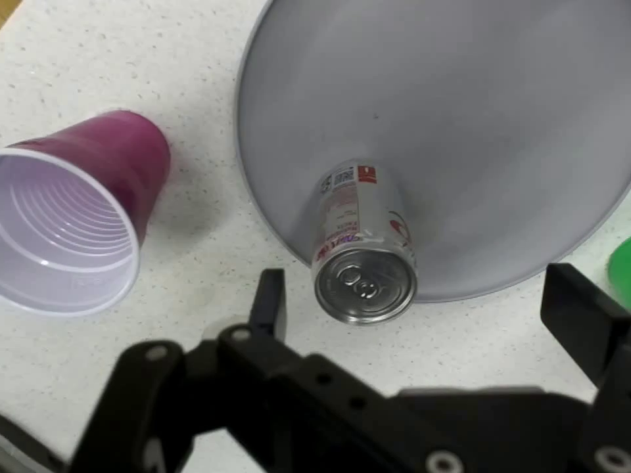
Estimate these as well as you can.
Operator: Say how much deeper the surface at (316, 343) sits than the round gray plate at (491, 131). Report lengths in centimeters.
Robot: 10.6cm
Operator: I want to know how far the silver can at (363, 226) is from the camera. Report lengths in centimeters.
Robot: 24.8cm
Operator: Report the depth value at the surface at (382, 181). Report lengths in centimeters.
Robot: 29.6cm
Operator: which is deeper the surface at (629, 165) or the surface at (50, 303)
Robot: the surface at (629, 165)
